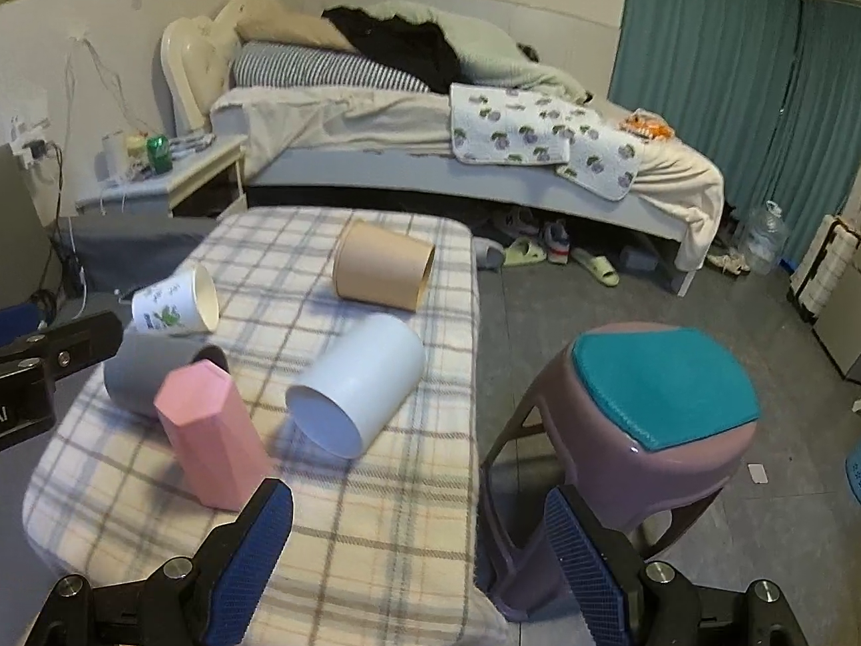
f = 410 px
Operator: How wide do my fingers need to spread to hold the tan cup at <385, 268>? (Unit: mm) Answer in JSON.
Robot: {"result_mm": 95}
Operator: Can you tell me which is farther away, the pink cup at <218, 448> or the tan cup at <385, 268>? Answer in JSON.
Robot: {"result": "tan cup"}
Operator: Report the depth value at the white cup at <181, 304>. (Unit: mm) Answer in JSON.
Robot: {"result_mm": 348}
